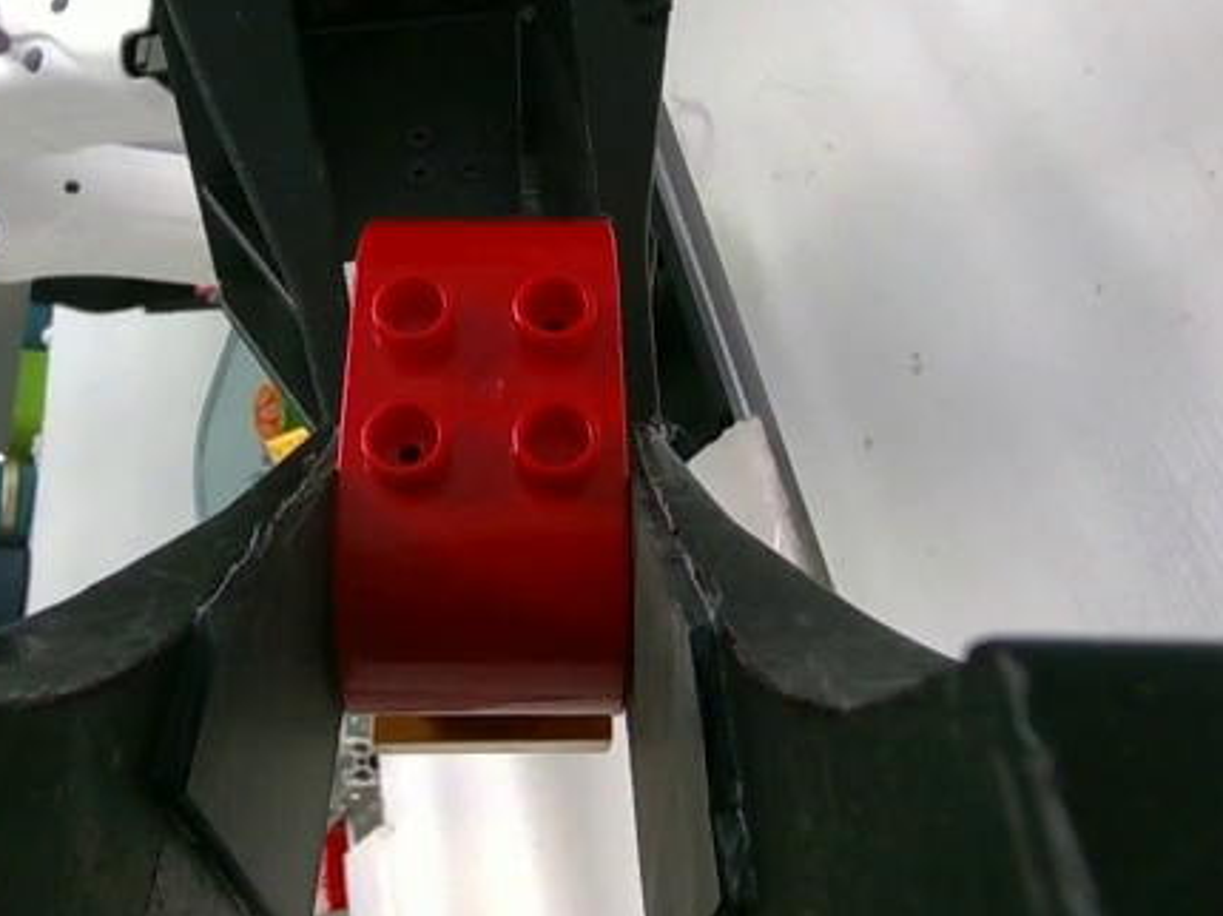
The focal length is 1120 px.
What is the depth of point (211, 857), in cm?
7.5
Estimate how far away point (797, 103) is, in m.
0.54
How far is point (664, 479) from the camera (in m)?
0.12
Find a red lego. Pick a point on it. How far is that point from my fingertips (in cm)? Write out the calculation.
Where the fingertips would meet: at (492, 440), depth ≈ 14.9 cm
Red lego: at (482, 556), depth ≈ 11.7 cm
Ahead = object depth - fingertip depth = 11.7 - 14.9 = -3.2 cm
Right of the fingertips ≈ 0.0 cm
Down from the fingertips ≈ 0.8 cm
Distance = √(ahead² + right² + down²) = √((-3.2)² + 0.0² + 0.8²) = 3.3 cm
